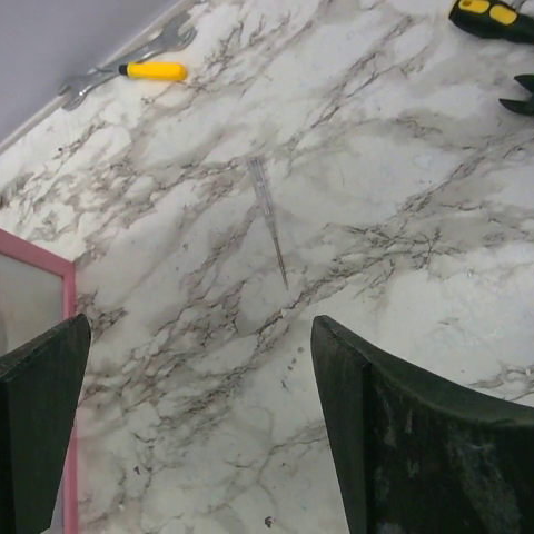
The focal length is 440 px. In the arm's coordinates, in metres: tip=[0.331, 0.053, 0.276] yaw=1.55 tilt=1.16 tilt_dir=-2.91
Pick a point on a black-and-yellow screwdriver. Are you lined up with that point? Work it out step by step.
Black-and-yellow screwdriver: at (486, 19)
Spot straight below the gripper: (365, 351)
Offset right in the picture ≈ 0.123 m
Offset up in the picture ≈ 0.250 m
Picture right, in the arm's axes = (cos(yaw), sin(yaw)) = (cos(1.55), sin(1.55)) = (0.021, 1.000)
Picture up, in the arm's axes = (-sin(yaw), cos(yaw)) = (-1.000, 0.021)
Move = offset right · picture right + offset up · picture up = 0.123 · (0.021, 1.000) + 0.250 · (-1.000, 0.021) = (-0.247, 0.128) m
New position = tip + move = (0.331, 0.053) + (-0.247, 0.128) = (0.084, 0.181) m
Length of the move = √((-0.247)² + 0.128²) = 0.278 m
Lined up (within 0.02 m)? 0.278 ≥ 0.02, so no
